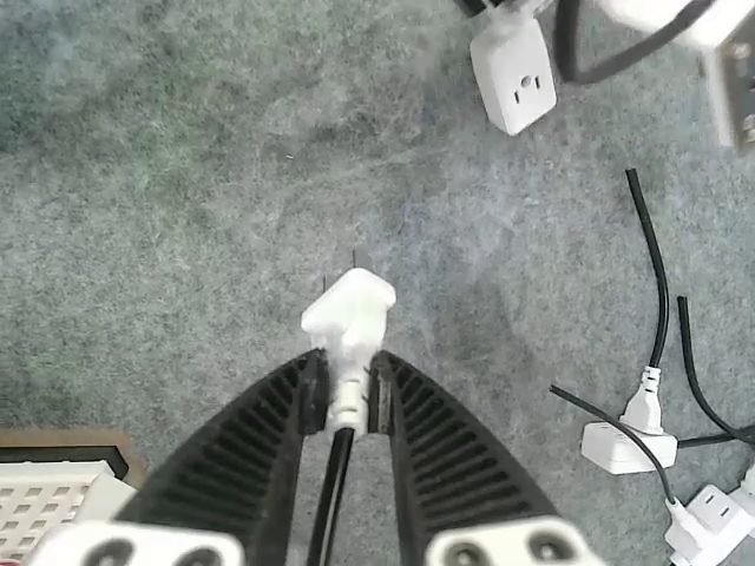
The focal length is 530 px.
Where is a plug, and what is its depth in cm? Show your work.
Location: (510, 52)
Edge pixels: (478, 84), (550, 66)
Span in the image = √((550 − 478)² + (84 − 66)²) = 74 px
Actual span ≈ 3.7 cm
Distance from the camera = focal length × actual span / span in the image = 530 × 3.7 / 74 = 26.5 cm
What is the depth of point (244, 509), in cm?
8.2
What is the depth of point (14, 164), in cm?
22.5
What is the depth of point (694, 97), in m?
0.322
